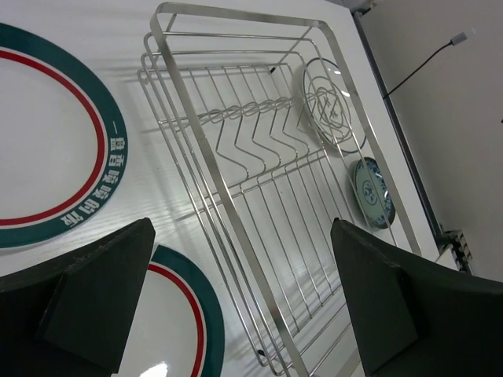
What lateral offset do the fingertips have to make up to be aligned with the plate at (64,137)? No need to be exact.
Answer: It's 173mm to the left.
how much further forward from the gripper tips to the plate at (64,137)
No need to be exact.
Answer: 143mm ahead.
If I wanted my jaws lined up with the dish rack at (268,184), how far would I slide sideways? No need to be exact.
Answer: That's 29mm to the right.
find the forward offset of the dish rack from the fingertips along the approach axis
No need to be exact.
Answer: Estimated 217mm.
